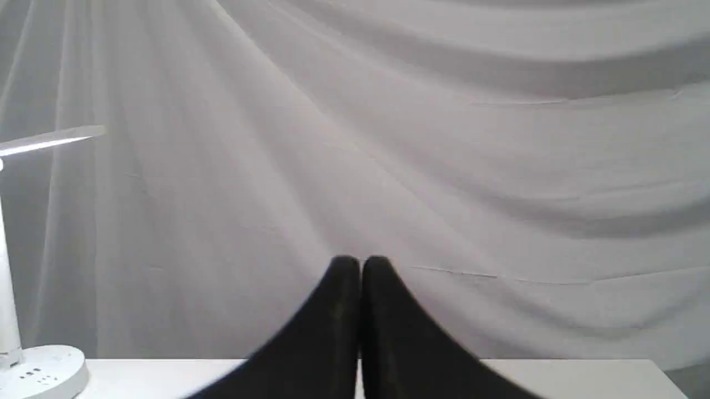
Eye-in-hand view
<question>Tell me whether the lamp at 33,366 is closer to the camera than point 221,66. True or false?</question>
<answer>true</answer>
<question>Say the depth of point 444,177. A rough figure will do.</question>
<answer>0.84 m</answer>
<question>Find the depth of point 414,189. A rough figure will do.</question>
<answer>0.84 m</answer>
<question>What's the camera's distance to point 310,231? A rough figure will do.</question>
<answer>0.87 m</answer>
<question>Estimate the camera's range to point 102,216. A rough figure will do.</question>
<answer>0.94 m</answer>
<question>Is point 112,63 nearer than 0.5 m to the camera or not? True or false?</question>
<answer>false</answer>
<question>Looking at this photo, what's the depth of point 282,107? A rough figure will do.</question>
<answer>0.83 m</answer>
